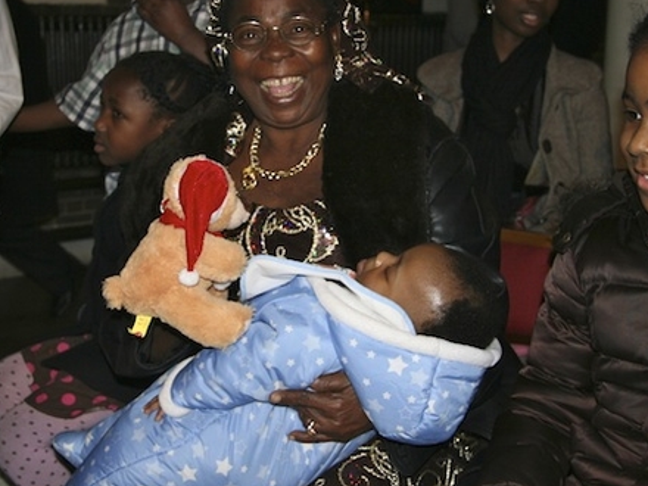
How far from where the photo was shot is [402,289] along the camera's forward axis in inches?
80.9

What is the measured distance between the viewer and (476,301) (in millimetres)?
2052

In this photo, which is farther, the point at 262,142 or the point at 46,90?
the point at 46,90

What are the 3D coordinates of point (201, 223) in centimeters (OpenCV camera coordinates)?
(-23, -4, 206)

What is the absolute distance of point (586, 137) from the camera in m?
4.14

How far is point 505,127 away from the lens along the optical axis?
4242 mm

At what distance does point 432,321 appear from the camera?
2.04 meters

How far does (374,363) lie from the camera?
6.54 ft

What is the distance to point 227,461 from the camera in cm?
209

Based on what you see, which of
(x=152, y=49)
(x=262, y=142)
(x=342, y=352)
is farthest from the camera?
(x=152, y=49)

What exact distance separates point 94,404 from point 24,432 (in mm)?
199

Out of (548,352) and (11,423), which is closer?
(548,352)

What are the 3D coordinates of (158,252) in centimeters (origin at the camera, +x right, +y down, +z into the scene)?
(-31, 2, 206)

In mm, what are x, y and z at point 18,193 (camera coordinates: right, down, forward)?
(-1707, -276, 6140)

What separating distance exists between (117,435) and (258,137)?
0.89 m

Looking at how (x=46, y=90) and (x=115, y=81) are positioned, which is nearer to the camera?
(x=115, y=81)

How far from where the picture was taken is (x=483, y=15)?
459 centimetres

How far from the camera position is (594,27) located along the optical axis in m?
6.37

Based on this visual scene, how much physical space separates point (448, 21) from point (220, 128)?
515 centimetres

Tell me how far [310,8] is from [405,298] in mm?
838

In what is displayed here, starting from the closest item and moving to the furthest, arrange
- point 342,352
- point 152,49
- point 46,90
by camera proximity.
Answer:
point 342,352
point 152,49
point 46,90

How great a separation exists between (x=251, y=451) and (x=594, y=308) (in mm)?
716

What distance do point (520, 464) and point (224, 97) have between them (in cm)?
120
